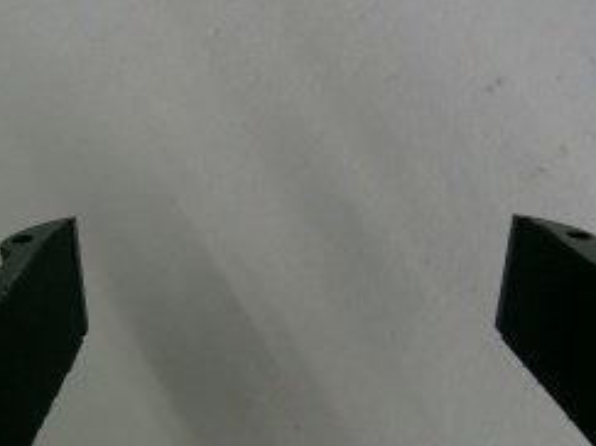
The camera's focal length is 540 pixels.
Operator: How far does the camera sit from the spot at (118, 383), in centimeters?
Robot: 14.0 cm
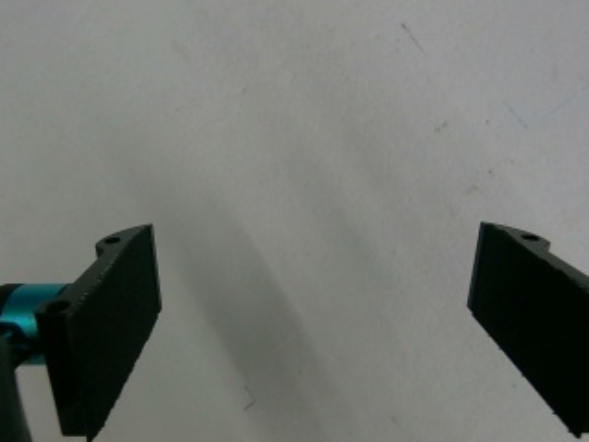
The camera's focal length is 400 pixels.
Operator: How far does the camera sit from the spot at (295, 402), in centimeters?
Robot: 14.9 cm
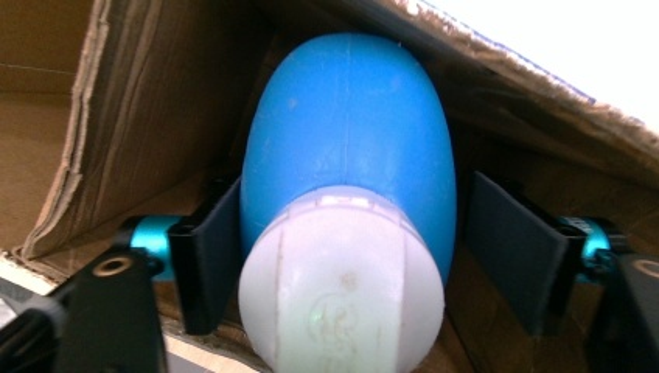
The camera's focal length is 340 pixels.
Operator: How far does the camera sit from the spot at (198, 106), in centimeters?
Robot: 14.7 cm
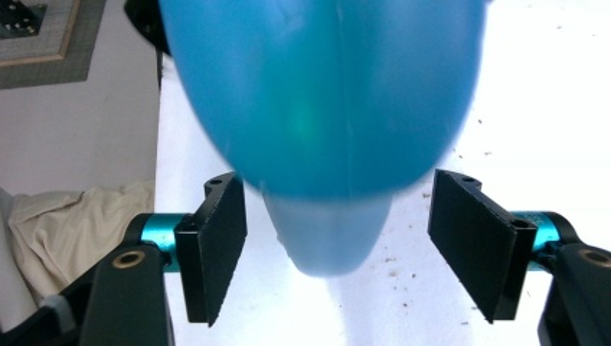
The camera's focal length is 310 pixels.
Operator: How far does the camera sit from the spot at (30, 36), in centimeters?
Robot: 123.7 cm
